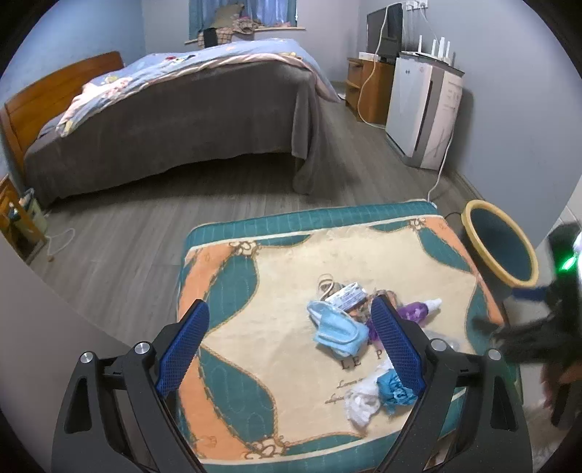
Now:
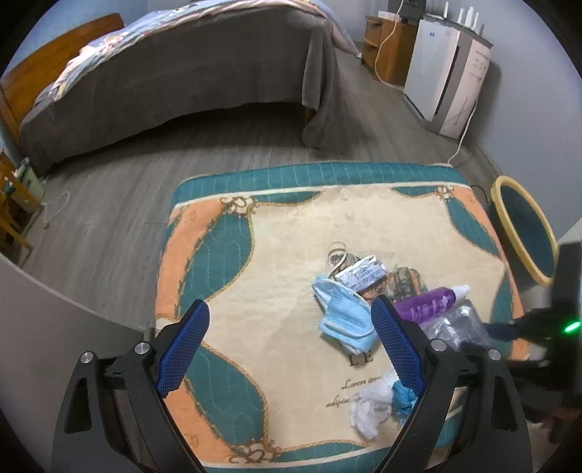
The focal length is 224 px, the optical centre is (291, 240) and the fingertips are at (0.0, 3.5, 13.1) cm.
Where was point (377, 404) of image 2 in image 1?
[366, 397]
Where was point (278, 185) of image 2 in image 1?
[275, 231]
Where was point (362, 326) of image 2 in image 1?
[348, 335]
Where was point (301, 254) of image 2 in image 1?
[296, 285]
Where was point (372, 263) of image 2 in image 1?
[354, 288]
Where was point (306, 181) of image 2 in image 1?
[297, 226]
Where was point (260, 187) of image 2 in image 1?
[261, 233]
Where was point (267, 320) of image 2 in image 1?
[271, 337]
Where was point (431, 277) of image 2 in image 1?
[406, 295]
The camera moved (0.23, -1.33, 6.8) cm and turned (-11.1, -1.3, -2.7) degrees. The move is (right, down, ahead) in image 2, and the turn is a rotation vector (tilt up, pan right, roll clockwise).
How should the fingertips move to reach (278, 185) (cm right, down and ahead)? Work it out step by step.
Same point in image 1: (275, 231)
Lens distortion: small
Corrected for the turn = (275, 231) rotated by (11.1, 1.3, 2.7) degrees = (281, 186)
Disparity in x = 281 - 278 = 3 px, too small to triangulate
Estimated depth ≈ 30.2 cm
Right of the camera = (x - centre x) · depth / focal length = (278 - 291) · 30.2 / 224 = -1.8 cm
Down from the camera = (y - centre y) · depth / focal length = (185 - 240) · 30.2 / 224 = -7.4 cm
Offset = (right, down, depth) - fingertips = (-1.8, -7.4, 30.2) - (0.0, 3.5, 13.1) = (-1.8, -10.9, 17.1) cm
Would the fingertips close on that exact spot? no
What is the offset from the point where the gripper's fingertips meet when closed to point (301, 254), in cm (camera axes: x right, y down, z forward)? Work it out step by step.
Same point in image 1: (296, 285)
Lens distortion: too large to triangulate
Estimated depth ≈ 26.1 cm
Right of the camera = (x - centre x) · depth / focal length = (301 - 291) · 26.1 / 224 = 1.2 cm
Down from the camera = (y - centre y) · depth / focal length = (254 - 240) · 26.1 / 224 = 1.6 cm
Offset = (right, down, depth) - fingertips = (1.2, 1.6, 26.1) - (0.0, 3.5, 13.1) = (1.2, -1.9, 13.0) cm
Would the fingertips close on that exact spot? no
